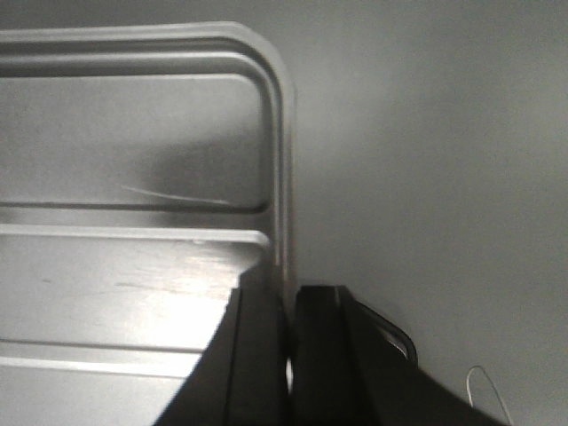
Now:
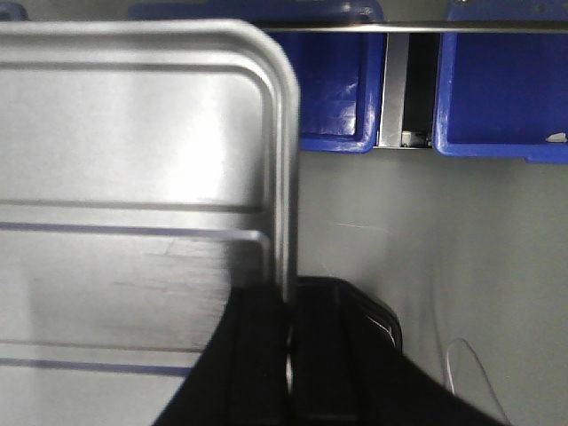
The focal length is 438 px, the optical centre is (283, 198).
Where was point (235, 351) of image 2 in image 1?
on the gripper
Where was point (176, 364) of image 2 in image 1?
hidden
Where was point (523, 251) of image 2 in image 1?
[543, 275]
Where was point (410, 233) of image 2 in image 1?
[429, 254]
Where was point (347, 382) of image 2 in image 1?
on the gripper
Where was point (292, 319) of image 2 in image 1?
on the gripper
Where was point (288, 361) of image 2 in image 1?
on the gripper
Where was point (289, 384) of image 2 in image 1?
on the gripper
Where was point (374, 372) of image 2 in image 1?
on the gripper
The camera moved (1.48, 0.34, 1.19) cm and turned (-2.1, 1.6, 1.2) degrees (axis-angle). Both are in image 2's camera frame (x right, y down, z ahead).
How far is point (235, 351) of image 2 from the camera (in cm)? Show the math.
Same point in image 1: it moves with the camera, so can't triangulate
Depth ≈ 8.8 cm
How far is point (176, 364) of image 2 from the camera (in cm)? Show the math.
Same point in image 1: hidden, so can't triangulate
Depth ≈ 14.4 cm
